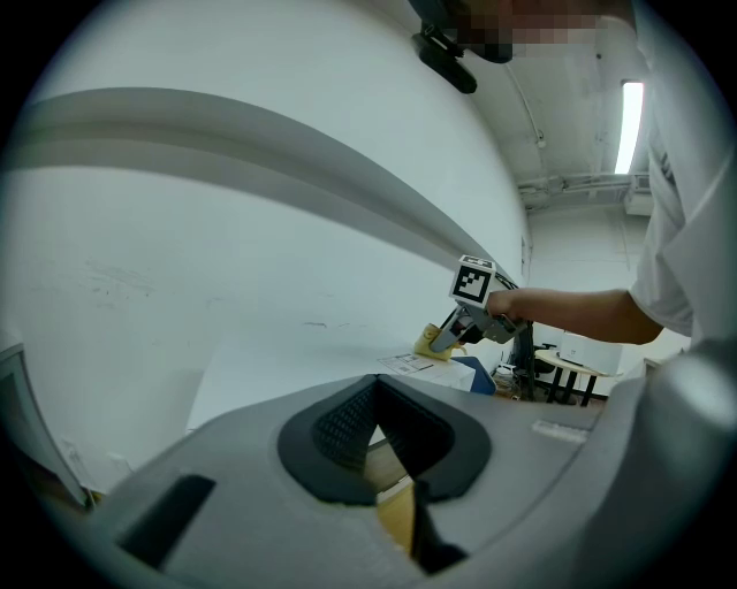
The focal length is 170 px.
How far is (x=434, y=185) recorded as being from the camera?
599 millimetres

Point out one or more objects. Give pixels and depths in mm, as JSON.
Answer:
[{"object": "cloth", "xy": [424, 346], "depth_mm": 351}]

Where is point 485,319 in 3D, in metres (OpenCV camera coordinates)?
(0.193, 0.043, 0.260)

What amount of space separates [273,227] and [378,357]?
1.469 ft

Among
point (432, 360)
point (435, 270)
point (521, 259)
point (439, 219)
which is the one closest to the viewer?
point (432, 360)

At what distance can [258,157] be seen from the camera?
1.241 feet

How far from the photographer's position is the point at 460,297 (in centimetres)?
27.4

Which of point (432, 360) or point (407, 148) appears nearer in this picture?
point (432, 360)

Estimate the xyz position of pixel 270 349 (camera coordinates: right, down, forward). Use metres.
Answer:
(-0.177, 0.098, 0.273)

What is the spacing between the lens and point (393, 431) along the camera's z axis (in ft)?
0.285

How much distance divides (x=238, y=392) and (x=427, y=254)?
875 mm

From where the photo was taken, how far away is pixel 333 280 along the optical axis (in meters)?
0.569

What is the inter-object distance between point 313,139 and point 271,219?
0.817ft

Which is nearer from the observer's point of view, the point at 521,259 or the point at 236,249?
the point at 236,249

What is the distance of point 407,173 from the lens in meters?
0.510

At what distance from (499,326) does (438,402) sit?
271 mm

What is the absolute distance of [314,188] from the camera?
0.494 meters

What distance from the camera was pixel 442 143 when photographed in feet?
2.076
